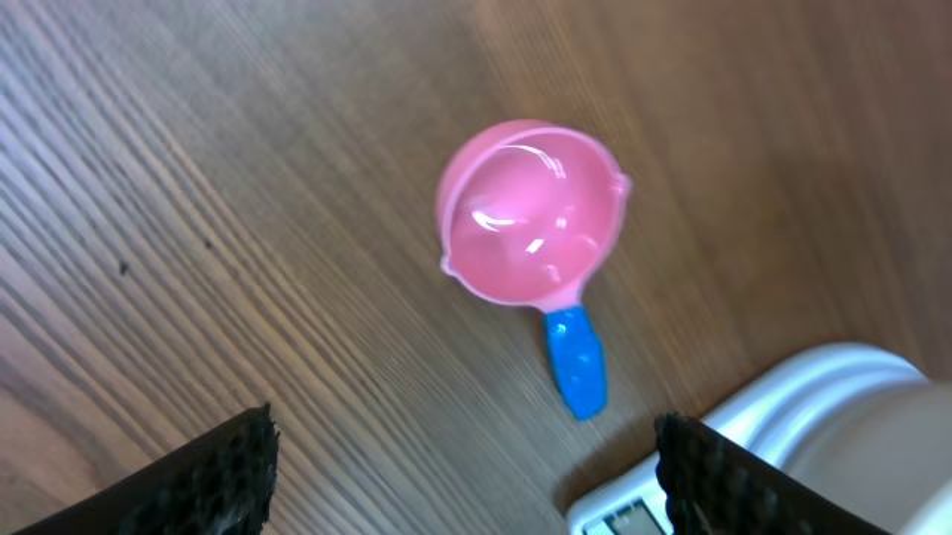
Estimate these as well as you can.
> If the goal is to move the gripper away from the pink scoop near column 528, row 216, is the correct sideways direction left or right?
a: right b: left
b
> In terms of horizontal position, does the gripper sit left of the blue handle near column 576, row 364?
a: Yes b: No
a
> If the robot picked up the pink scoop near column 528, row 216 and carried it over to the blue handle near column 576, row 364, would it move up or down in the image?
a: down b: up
a
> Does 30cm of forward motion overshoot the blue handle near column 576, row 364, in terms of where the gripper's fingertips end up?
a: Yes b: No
a
